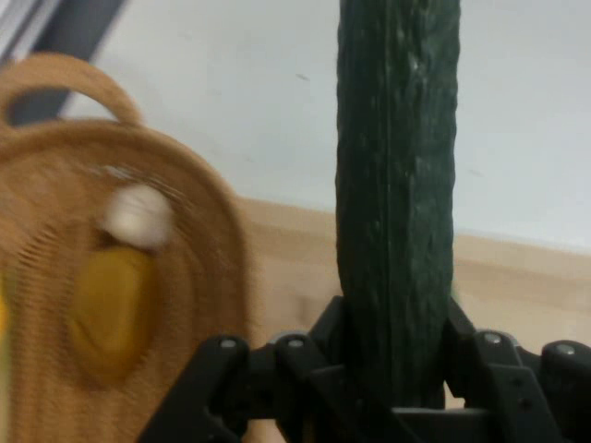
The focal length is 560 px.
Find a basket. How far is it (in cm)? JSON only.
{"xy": [62, 168], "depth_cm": 42.1}
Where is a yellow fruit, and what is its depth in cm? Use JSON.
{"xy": [115, 300], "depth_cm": 37.8}
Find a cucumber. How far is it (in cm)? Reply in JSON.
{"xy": [399, 45], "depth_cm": 13.8}
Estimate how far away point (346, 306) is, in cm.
16.0
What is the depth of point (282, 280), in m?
0.43
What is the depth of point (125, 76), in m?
0.50
